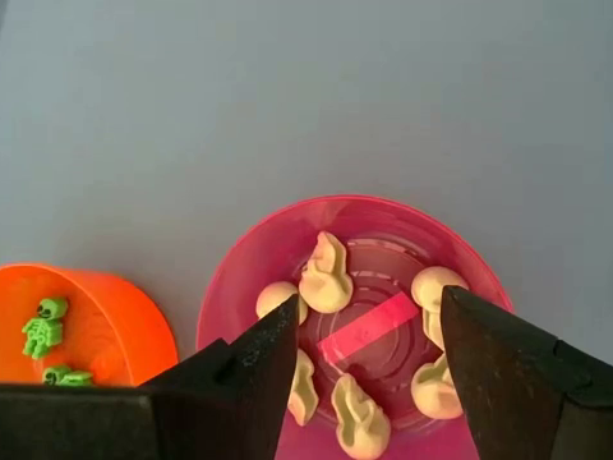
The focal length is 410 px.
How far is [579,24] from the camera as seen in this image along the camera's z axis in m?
0.157

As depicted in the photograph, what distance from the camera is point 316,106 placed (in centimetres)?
19.0

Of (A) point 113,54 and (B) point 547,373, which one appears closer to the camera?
(B) point 547,373

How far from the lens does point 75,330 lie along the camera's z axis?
0.232 metres

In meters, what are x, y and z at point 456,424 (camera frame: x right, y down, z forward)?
(0.062, 0.080, 0.166)

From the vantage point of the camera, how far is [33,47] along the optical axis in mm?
241

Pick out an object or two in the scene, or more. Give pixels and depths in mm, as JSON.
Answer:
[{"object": "cup", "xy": [244, 261], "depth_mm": 161}]

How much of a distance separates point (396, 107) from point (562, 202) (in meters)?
0.078

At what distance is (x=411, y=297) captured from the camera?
6.85 inches

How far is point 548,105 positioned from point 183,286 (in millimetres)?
185

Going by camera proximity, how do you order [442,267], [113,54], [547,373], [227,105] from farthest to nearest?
[113,54], [227,105], [442,267], [547,373]

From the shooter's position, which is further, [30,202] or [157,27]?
[30,202]

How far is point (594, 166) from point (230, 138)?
6.21 inches

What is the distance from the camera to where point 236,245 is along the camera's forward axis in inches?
6.00

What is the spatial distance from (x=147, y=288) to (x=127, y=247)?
2.5 cm

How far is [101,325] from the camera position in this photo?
0.227 metres

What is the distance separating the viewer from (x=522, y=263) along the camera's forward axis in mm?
164

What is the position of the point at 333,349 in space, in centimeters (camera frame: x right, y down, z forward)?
(1.2, 5.4, 18.6)
